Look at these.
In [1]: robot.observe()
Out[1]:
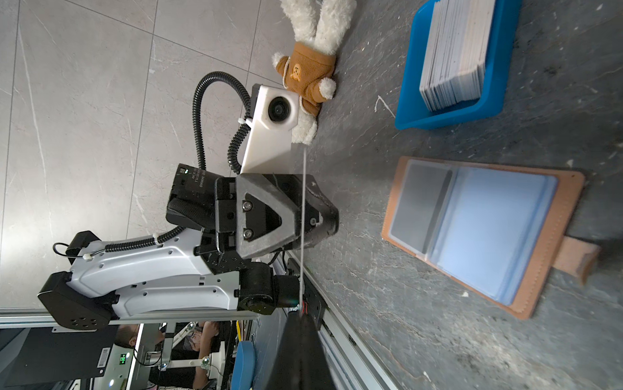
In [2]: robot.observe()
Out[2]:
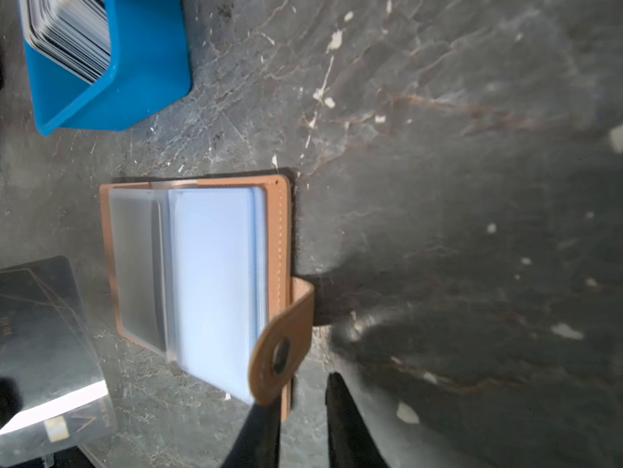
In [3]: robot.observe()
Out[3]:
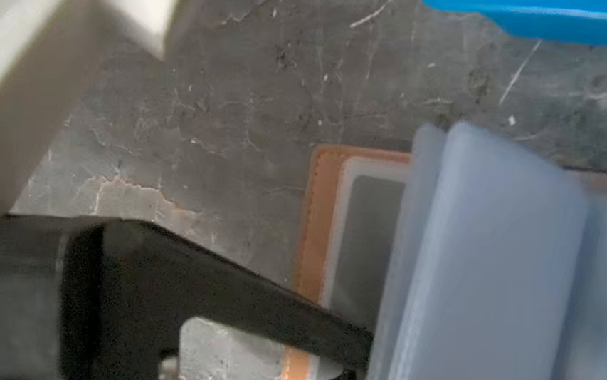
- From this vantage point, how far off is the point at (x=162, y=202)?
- Approximately 22.9 cm
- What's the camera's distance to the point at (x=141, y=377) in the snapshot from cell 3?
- Approximately 8.8 cm
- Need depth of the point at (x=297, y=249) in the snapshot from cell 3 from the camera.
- Approximately 17.7 cm
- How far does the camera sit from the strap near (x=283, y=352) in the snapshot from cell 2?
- Approximately 8.4 cm
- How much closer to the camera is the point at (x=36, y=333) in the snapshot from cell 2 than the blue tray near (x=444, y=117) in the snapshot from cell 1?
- 9.7 cm
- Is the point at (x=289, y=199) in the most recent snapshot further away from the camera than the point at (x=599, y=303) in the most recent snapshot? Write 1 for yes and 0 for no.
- 1
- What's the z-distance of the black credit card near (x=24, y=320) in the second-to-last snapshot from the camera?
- Approximately 11.8 cm
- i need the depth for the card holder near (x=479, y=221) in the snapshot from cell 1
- Approximately 20.4 cm
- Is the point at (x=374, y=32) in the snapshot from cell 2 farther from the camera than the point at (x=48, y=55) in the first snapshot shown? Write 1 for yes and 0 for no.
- 0
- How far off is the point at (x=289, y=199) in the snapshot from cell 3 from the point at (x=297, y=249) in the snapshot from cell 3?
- Approximately 1.8 cm
